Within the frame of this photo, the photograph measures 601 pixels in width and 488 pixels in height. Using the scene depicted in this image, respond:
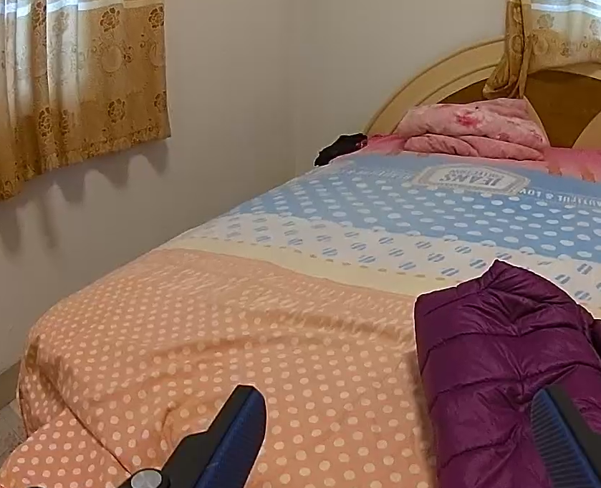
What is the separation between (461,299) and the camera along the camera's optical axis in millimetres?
382

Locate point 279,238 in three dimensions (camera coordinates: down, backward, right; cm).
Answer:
(-1.0, -85.0, -4.2)

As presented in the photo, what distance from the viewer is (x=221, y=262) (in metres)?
0.762

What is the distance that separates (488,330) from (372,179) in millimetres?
920

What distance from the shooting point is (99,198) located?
5.192 ft

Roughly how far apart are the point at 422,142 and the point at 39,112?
1.359 meters

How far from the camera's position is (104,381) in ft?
1.556

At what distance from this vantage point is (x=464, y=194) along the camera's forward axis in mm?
1057

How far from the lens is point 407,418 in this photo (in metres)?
0.387

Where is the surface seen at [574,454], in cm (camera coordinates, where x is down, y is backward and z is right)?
(4.3, -6.9, 5.4)

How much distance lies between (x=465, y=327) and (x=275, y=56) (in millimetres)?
2186

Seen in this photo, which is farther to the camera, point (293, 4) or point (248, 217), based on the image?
point (293, 4)

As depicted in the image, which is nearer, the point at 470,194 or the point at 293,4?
the point at 470,194

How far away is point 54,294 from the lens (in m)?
1.471

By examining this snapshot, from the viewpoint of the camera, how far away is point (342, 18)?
6.939 ft

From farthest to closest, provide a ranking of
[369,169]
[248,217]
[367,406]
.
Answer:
1. [369,169]
2. [248,217]
3. [367,406]

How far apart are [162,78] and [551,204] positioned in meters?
1.468
